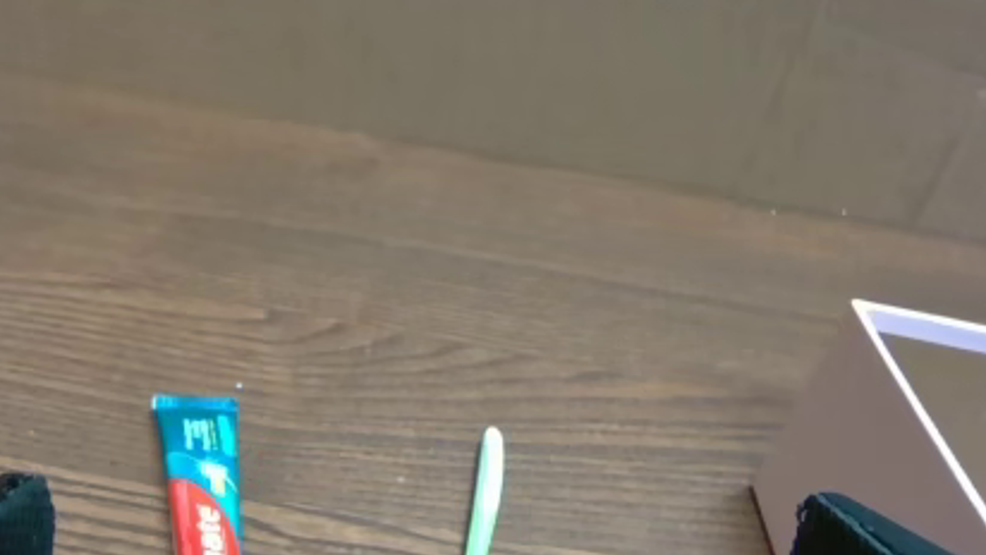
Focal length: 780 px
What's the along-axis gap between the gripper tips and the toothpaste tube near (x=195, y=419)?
18.1 cm more.

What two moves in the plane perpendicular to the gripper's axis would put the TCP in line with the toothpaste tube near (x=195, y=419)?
Move 9.1 cm left and 13.0 cm down.

